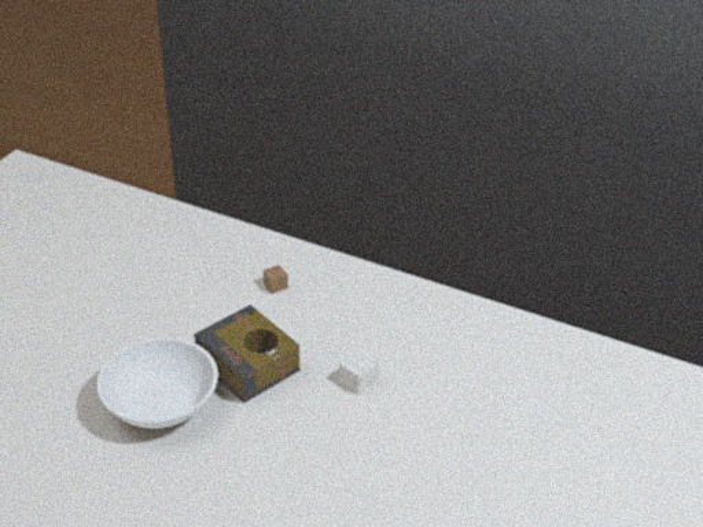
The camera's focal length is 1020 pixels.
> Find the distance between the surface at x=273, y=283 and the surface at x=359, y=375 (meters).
0.159
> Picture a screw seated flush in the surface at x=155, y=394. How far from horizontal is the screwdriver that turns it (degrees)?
90
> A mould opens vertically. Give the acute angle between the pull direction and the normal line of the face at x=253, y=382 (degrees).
90
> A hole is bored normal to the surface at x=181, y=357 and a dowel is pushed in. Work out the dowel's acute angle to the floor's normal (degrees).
57
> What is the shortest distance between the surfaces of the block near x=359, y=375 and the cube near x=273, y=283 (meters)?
0.130
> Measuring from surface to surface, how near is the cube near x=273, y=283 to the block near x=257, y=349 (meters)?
0.054
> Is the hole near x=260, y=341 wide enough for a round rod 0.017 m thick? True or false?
true
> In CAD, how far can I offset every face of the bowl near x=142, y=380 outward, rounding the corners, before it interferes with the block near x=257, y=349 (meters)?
0.004
